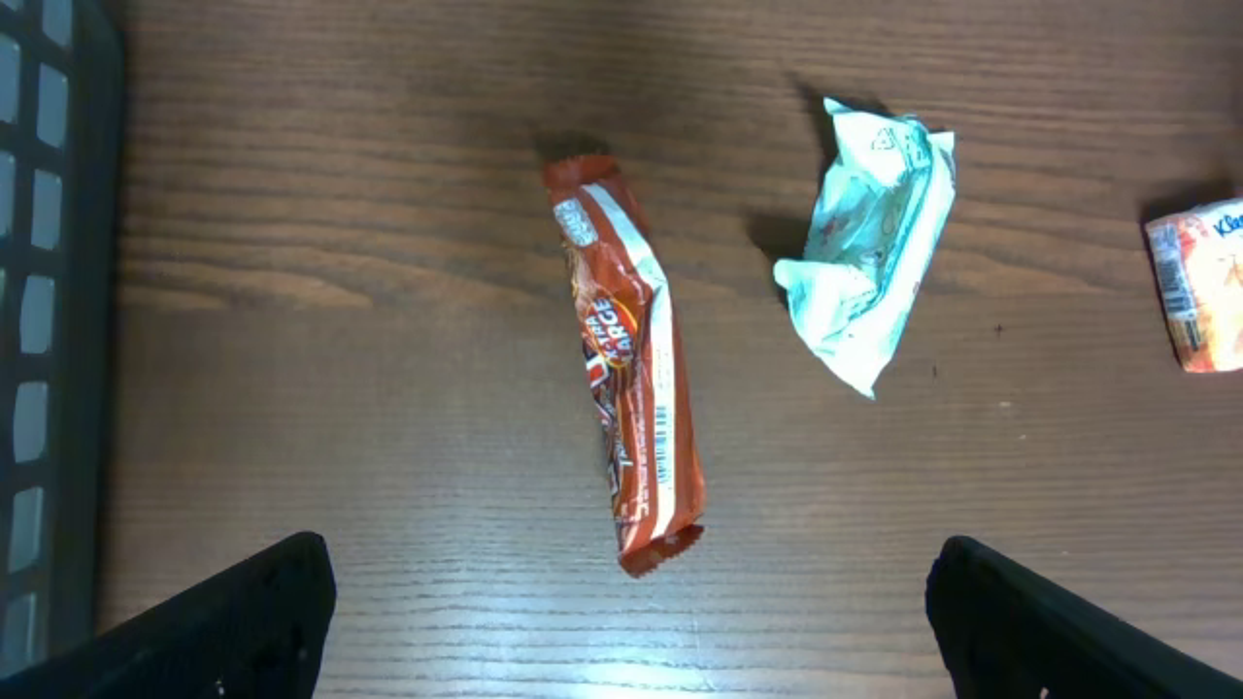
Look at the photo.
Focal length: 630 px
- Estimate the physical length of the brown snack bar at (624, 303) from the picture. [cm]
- 16.7 cm
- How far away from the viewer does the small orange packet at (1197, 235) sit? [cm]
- 29.1 cm
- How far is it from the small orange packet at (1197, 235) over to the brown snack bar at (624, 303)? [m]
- 0.272 m
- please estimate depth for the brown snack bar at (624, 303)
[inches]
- 10.1 in
